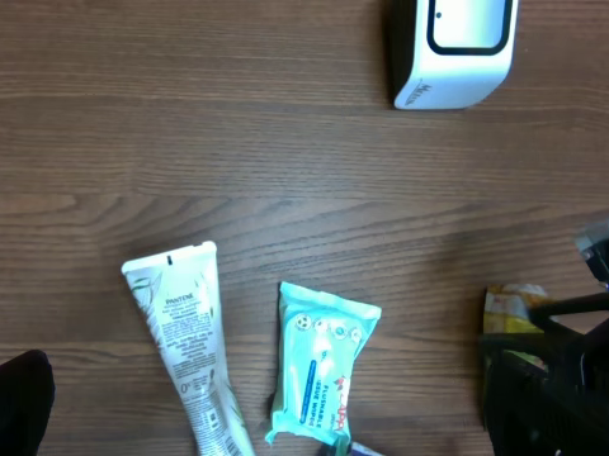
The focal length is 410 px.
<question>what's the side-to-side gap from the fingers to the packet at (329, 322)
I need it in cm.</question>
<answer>Just about 5.6 cm right.</answer>
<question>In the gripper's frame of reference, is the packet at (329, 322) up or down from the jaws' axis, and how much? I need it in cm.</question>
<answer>It's 14.7 cm down.</answer>
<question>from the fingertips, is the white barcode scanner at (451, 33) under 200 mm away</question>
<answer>No.</answer>
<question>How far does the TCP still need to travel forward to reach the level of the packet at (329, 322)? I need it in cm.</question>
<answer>Looks like 20.2 cm.</answer>
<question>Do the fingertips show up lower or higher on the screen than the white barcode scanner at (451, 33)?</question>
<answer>In the 2D image, the fingertips appear lower than the white barcode scanner at (451, 33).</answer>
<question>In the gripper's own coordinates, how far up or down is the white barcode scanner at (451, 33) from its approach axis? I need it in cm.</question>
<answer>It's 6.9 cm up.</answer>
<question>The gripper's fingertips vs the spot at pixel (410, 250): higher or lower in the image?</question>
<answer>The gripper's fingertips are lower in the image.</answer>
